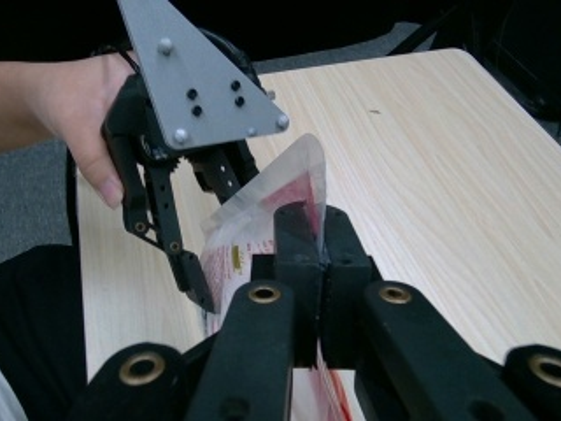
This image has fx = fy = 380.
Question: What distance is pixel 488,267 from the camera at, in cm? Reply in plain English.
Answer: The z-distance from the camera to pixel 488,267 is 39.2 centimetres.

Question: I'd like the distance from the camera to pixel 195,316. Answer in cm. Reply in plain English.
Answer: Pixel 195,316 appears at a camera distance of 33.9 centimetres.

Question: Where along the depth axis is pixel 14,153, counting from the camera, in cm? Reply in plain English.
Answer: Pixel 14,153 is at a depth of 114.0 centimetres.

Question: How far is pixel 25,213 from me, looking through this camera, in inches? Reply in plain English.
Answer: Pixel 25,213 lies at roughly 40.9 inches from the camera.

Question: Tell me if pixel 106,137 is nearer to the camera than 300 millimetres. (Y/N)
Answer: Y

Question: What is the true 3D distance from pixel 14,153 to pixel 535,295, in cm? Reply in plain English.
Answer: The estimated distance from pixel 535,295 to pixel 14,153 is 133.2 centimetres.

